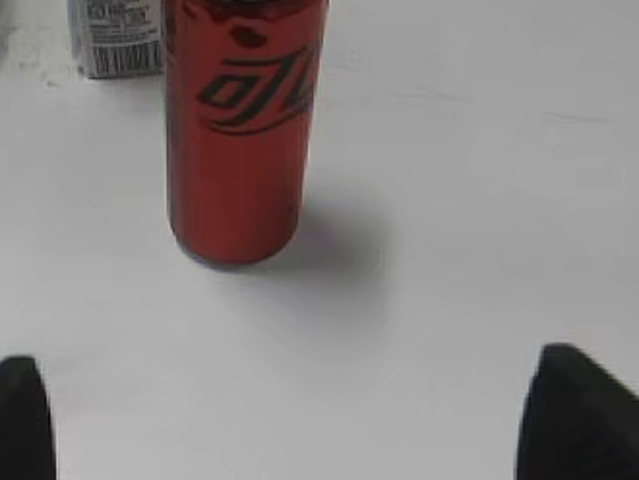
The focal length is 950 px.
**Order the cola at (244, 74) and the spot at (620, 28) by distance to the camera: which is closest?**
The cola at (244, 74)

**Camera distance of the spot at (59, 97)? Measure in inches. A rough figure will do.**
Roughly 17 in

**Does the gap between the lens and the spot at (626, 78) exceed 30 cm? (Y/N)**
Y

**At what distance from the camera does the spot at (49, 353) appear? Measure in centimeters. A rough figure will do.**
Roughly 35 cm

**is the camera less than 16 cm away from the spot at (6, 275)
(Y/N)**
N

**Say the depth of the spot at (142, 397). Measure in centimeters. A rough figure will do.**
Roughly 34 cm

